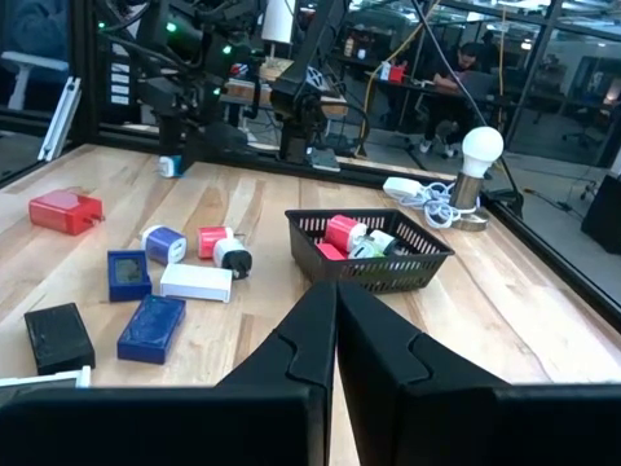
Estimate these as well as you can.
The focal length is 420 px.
Coming at the red charger block located at (65, 211) from the side nearest the gripper: is that from the right or left in the image?
Answer: Right
Could the gripper sweep through the whole left half of the photo and hit the blue block located at (145, 337)?
Answer: Yes
